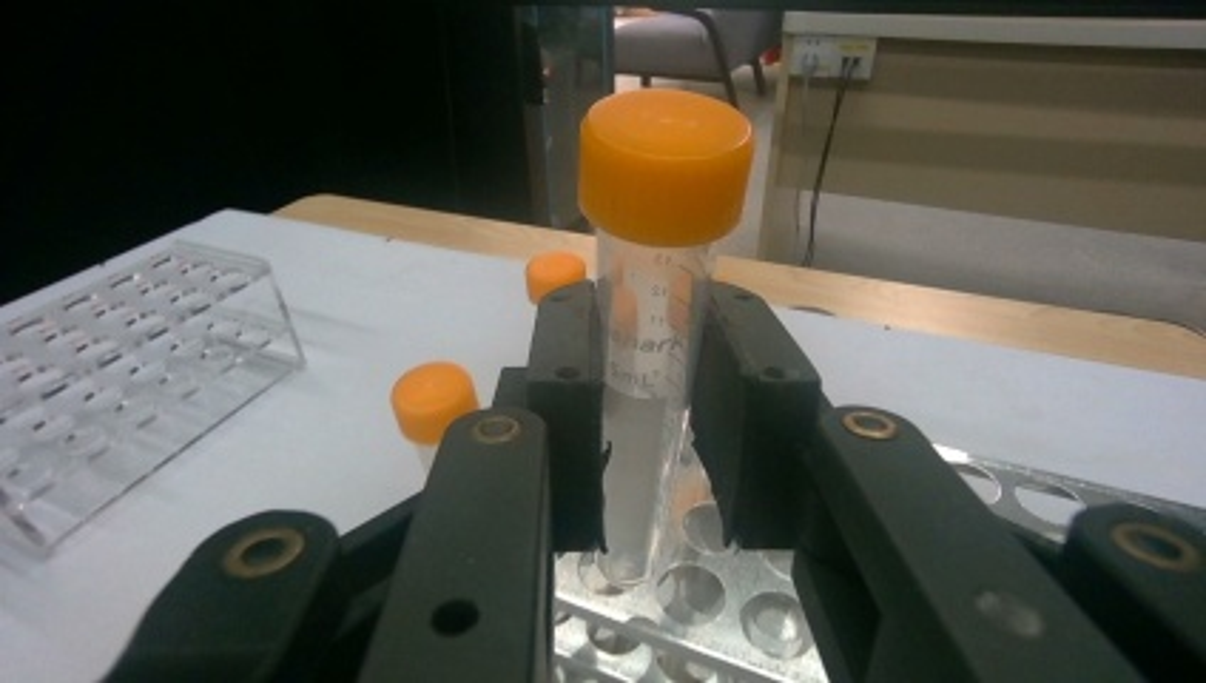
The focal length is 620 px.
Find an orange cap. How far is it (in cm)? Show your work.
Position in the image: (433, 396)
Edges: (401, 425), (463, 371)
Apparent span = sqrt((463 - 401)**2 + (425 - 371)**2) = 82 px
Actual span ~ 2.0 cm
Depth = focal length * actual span / apparent span = 620 * 2.0 / 82 = 15.1 cm
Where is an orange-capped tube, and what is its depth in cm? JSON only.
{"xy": [556, 268], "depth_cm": 21.0}
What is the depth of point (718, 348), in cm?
8.7
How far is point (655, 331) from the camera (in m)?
0.083
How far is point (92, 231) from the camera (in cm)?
82.7
